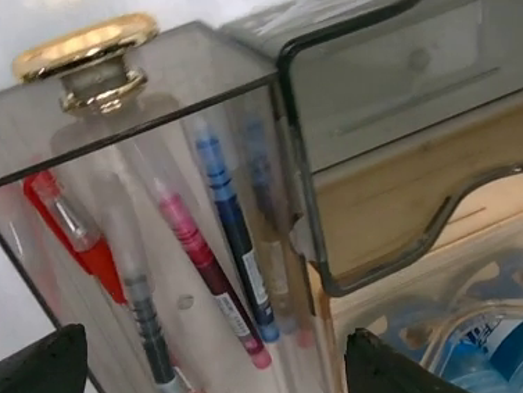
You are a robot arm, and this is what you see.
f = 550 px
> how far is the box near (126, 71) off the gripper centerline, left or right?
2 centimeters left to line up with the box near (126, 71).
